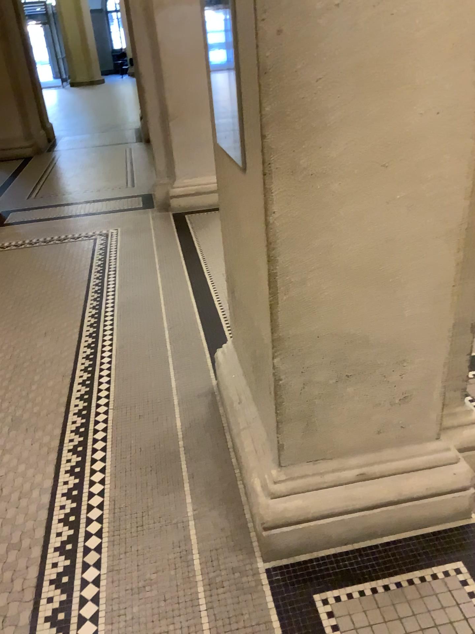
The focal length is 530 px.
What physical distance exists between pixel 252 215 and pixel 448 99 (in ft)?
1.84

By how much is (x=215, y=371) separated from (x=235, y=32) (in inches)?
66.5

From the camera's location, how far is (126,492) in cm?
200

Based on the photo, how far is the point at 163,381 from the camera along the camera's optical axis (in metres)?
2.65

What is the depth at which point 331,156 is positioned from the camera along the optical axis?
1246 millimetres

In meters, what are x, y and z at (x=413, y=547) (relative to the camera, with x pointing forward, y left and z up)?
(1.69, -0.57, -0.76)

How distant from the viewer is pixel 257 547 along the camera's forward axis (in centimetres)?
171

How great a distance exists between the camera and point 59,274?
4.00 meters

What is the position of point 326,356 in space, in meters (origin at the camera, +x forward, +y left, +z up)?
(1.51, -0.26, -0.13)

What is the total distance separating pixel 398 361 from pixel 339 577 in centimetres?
69

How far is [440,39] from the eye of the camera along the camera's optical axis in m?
1.16

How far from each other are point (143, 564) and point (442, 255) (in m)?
1.34

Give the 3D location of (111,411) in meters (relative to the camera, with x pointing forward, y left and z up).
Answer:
(2.45, 0.58, -0.47)

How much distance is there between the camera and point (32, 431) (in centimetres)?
237

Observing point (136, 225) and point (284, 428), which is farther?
point (136, 225)

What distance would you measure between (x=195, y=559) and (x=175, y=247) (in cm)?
294

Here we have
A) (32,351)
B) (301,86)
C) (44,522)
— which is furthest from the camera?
(32,351)

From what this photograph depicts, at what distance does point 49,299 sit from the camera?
11.8 feet

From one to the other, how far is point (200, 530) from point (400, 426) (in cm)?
77

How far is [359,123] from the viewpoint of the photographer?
1.22 meters

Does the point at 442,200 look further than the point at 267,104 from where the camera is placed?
Yes

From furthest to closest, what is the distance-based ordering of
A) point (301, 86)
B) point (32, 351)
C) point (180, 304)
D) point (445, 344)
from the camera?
point (180, 304)
point (32, 351)
point (445, 344)
point (301, 86)
